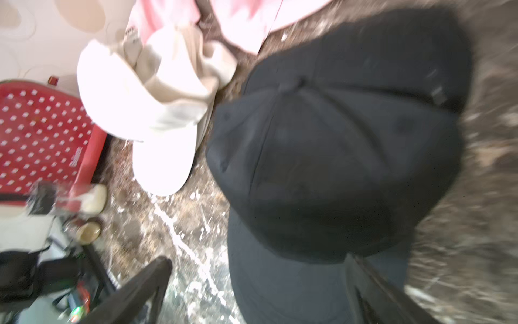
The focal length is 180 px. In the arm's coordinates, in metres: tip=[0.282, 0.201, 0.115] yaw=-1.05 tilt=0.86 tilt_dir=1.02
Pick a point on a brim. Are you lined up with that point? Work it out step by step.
Brim: pixel (286, 292)
Spot straight below the gripper: (310, 240)
Gap right in the image ≈ -0.020 m
Gap up in the image ≈ -0.041 m
Image right, in the arm's axes = (cos(yaw), sin(yaw)) = (cos(-1.05), sin(-1.05)) = (0.498, -0.867)
Image up, in the arm's axes = (-sin(yaw), cos(yaw)) = (0.867, 0.498)
Move = gap right × image right + gap up × image up = -0.020 × (0.498, -0.867) + (-0.041) × (0.867, 0.498) = (-0.046, -0.003) m
Goal = tip + move = (0.282, 0.201) + (-0.046, -0.003) = (0.236, 0.198) m
Distance to move = √((-0.046)² + (-0.003)²) = 0.046 m
Lined up (within 0.02 m)? 0.046 ≥ 0.02, so no
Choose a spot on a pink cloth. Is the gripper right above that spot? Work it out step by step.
Pink cloth: pixel (247, 18)
Spot straight below the gripper: (310, 240)
Gap right in the image ≈ -0.056 m
Gap up in the image ≈ 0.260 m
Image right, in the arm's axes = (cos(yaw), sin(yaw)) = (cos(-1.05), sin(-1.05)) = (0.498, -0.867)
Image up, in the arm's axes = (-sin(yaw), cos(yaw)) = (0.867, 0.498)
Move = gap right × image right + gap up × image up = -0.056 × (0.498, -0.867) + 0.260 × (0.867, 0.498) = (0.198, 0.178) m
Goal = tip + move = (0.282, 0.201) + (0.198, 0.178) = (0.480, 0.379) m
Distance to move = √(0.198² + 0.178²) = 0.266 m
Lined up (within 0.02 m)? 0.266 ≥ 0.02, so no
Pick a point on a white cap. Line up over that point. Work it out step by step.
White cap: pixel (125, 77)
Spot straight below the gripper: (310, 240)
Gap right in the image ≈ -0.165 m
Gap up in the image ≈ 0.160 m
Image right, in the arm's axes = (cos(yaw), sin(yaw)) = (cos(-1.05), sin(-1.05)) = (0.498, -0.867)
Image up, in the arm's axes = (-sin(yaw), cos(yaw)) = (0.867, 0.498)
Move = gap right × image right + gap up × image up = -0.165 × (0.498, -0.867) + 0.160 × (0.867, 0.498) = (0.057, 0.223) m
Goal = tip + move = (0.282, 0.201) + (0.057, 0.223) = (0.339, 0.424) m
Distance to move = √(0.057² + 0.223²) = 0.230 m
Lined up to begin with (within 0.02 m)? 0.230 ≥ 0.02, so no
